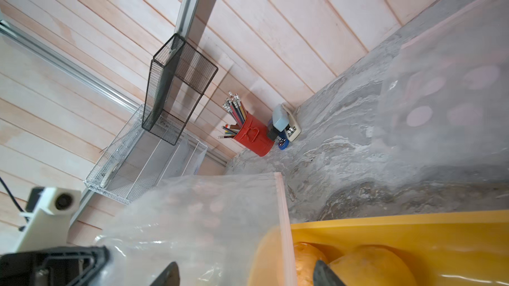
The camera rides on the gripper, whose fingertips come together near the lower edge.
Is the yellow plastic tray seen at [462, 252] leftward or rightward of the gripper? Return JSON. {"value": "right"}
What's the remaining forward stroke to the yellow plastic tray seen at [462, 252]? Answer in millimeters. Return JSON. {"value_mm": 46}
